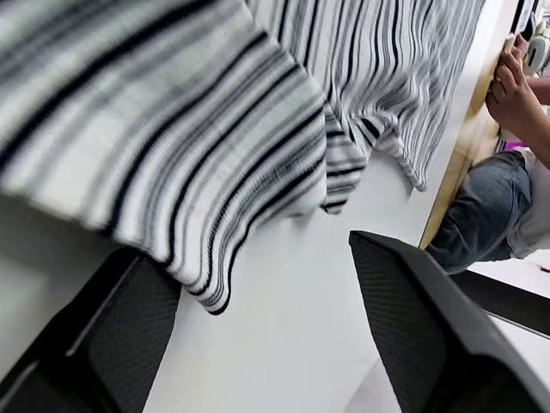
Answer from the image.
Pixel (134, 280) has a depth from the camera of 2.5 inches.
The distance from the camera to pixel (257, 114) comes out to 3.3 inches.
From pixel (403, 111) to pixel (134, 280) it is 7.9 inches.
Looking through the camera, pixel (16, 108) is about 2.1 inches away.
The camera is separated from pixel (217, 331) by 5.0 inches.
From the lens, pixel (132, 97) is about 2.5 inches away.
